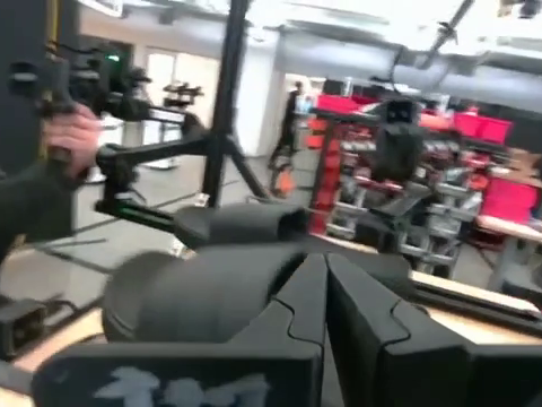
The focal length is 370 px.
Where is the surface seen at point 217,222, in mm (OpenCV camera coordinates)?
(-52, 18, 359)

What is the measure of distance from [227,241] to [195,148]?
1.621 feet

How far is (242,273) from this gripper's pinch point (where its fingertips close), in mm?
102

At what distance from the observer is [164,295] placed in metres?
0.20

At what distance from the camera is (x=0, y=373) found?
37.4cm

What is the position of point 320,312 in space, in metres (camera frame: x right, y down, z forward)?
(0.009, 0.020, 0.068)

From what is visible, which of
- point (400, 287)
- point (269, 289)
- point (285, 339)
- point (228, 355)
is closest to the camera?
point (228, 355)

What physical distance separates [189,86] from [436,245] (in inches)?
137.94

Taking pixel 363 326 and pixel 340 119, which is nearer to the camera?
pixel 363 326

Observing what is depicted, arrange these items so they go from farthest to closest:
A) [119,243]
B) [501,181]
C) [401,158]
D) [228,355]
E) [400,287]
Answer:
[119,243] > [501,181] > [401,158] > [400,287] > [228,355]

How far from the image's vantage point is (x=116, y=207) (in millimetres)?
859

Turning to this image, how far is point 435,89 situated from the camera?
4.14 metres

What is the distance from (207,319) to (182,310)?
1.6cm

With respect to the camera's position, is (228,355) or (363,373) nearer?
(228,355)

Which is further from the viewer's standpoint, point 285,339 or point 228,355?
point 285,339

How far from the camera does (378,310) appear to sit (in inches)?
2.65

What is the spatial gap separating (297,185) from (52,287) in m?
1.74

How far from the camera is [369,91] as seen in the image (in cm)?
345.2

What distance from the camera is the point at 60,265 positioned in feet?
7.49

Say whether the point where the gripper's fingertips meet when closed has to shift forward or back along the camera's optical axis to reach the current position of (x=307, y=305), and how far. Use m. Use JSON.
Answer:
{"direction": "back", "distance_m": 0.038}

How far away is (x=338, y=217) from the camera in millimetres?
2361

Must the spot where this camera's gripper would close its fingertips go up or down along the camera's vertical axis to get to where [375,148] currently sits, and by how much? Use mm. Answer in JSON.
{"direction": "up", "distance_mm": 101}

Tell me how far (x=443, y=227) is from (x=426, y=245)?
0.510 feet

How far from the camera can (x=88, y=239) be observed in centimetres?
264.9

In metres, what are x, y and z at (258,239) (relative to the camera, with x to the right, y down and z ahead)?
(-0.012, 0.033, 0.343)

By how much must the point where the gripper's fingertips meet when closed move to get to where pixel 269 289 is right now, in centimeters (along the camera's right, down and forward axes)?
(-1.6, 2.6, 8.1)

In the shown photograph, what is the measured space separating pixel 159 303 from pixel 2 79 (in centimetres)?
241.1
